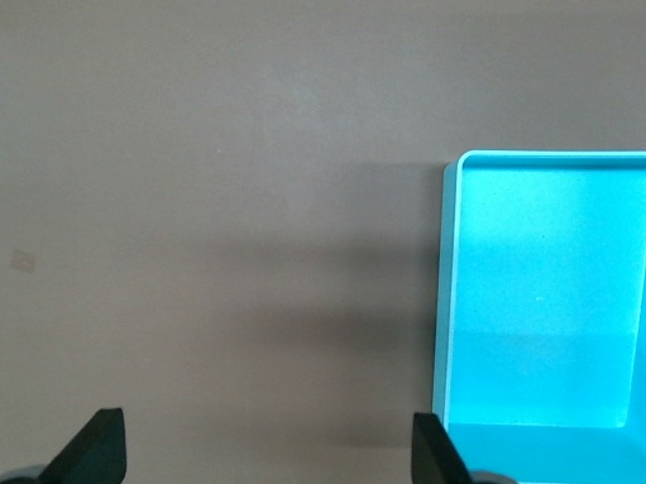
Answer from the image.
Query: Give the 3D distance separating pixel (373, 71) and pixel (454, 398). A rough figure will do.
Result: 38 centimeters.
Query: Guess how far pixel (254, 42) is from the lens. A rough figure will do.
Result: 52 centimeters.
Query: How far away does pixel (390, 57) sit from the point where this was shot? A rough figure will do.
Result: 52 centimeters.
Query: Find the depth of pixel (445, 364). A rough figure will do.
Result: 50 centimeters.
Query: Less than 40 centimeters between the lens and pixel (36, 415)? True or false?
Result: False.
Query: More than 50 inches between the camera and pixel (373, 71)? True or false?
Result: False.
